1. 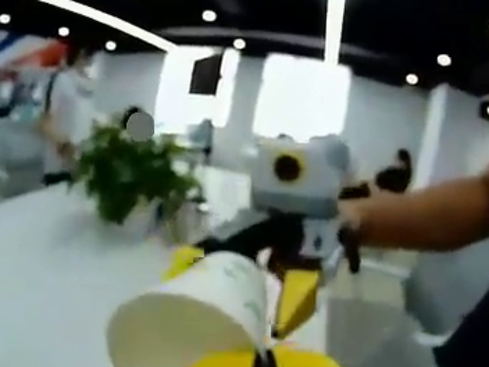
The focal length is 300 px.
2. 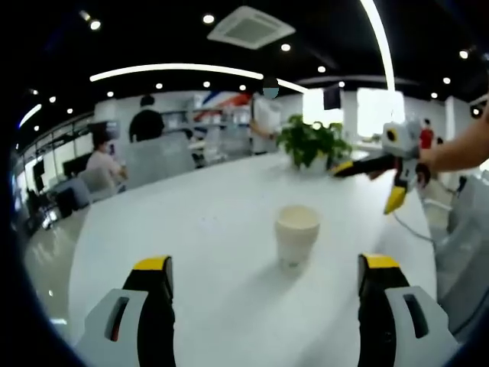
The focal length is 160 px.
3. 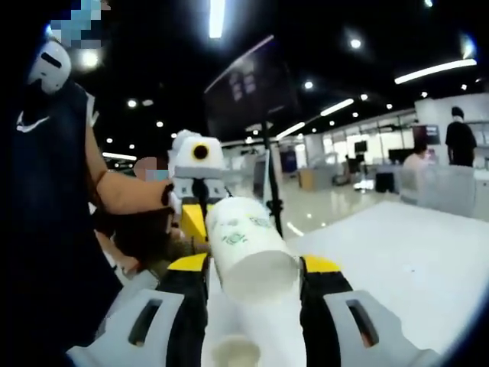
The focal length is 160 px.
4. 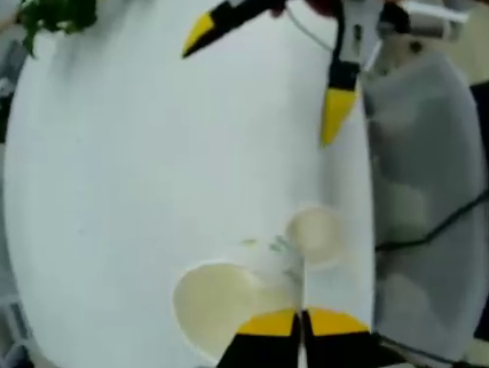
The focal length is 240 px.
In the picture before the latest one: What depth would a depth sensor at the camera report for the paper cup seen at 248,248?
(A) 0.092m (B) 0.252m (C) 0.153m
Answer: A
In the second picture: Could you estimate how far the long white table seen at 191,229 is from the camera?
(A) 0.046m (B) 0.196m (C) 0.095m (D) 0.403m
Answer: D
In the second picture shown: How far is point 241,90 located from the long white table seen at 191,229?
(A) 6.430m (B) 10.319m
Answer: A
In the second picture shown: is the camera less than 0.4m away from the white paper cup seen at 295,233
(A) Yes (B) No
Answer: A
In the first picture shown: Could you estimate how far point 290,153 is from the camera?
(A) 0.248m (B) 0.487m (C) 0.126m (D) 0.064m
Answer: A
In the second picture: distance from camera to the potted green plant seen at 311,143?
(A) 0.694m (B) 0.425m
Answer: A
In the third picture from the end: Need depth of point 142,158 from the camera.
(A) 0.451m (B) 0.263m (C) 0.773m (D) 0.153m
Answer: C
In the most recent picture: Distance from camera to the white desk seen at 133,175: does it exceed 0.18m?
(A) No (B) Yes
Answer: B
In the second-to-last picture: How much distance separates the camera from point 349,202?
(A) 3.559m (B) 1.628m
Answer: A
